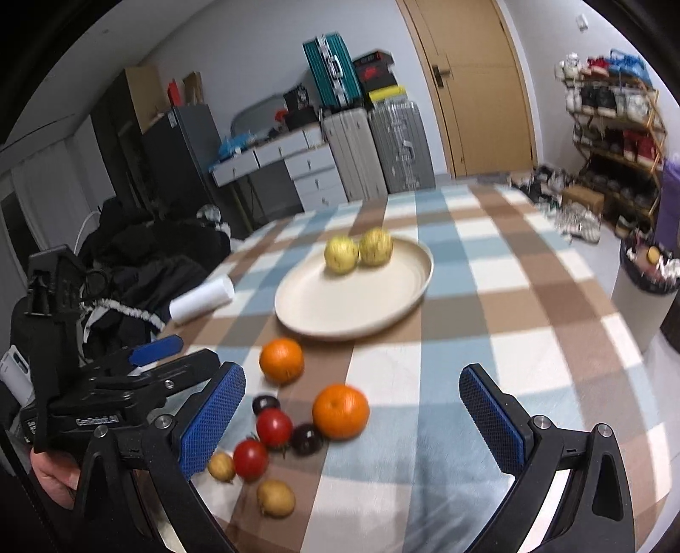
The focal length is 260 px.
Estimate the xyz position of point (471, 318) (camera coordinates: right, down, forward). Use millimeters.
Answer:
(122, 25, 249)

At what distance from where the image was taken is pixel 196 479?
171mm

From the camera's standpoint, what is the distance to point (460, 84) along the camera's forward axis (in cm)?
151.1

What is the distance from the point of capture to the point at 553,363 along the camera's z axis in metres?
0.172

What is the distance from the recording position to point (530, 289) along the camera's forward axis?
0.250 metres

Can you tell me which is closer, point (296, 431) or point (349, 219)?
point (296, 431)

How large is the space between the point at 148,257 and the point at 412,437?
2.973ft

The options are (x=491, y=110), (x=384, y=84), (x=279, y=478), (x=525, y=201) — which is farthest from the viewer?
(x=491, y=110)

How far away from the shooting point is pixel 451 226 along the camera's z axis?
41.8 cm

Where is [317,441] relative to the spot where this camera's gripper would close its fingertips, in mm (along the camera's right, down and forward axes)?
(-28, 77, 49)

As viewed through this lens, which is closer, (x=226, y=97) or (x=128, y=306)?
(x=128, y=306)

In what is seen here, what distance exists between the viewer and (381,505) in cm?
13.5

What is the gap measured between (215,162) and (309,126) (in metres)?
0.972

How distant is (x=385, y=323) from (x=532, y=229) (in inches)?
12.09

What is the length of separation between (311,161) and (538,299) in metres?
1.874

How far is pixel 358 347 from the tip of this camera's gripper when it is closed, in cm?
13.7

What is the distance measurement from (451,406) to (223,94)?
281.9 centimetres

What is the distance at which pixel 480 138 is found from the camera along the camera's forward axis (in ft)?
6.001

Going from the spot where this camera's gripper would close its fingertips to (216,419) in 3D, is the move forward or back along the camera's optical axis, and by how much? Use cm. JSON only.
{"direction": "back", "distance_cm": 4.9}

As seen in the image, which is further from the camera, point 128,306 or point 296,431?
point 128,306

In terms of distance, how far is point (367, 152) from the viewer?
166.0cm

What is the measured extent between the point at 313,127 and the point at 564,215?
1.735 metres

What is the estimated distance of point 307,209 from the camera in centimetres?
200.7

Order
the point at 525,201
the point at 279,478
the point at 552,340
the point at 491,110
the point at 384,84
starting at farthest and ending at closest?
the point at 491,110 → the point at 384,84 → the point at 525,201 → the point at 552,340 → the point at 279,478

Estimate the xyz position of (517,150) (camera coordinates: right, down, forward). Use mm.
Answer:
(1561, -1354, 1822)

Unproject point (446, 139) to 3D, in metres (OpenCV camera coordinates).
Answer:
(0.826, -1.347, 1.881)

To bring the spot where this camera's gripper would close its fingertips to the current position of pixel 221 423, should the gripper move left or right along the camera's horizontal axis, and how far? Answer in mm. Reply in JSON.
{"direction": "left", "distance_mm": 52}
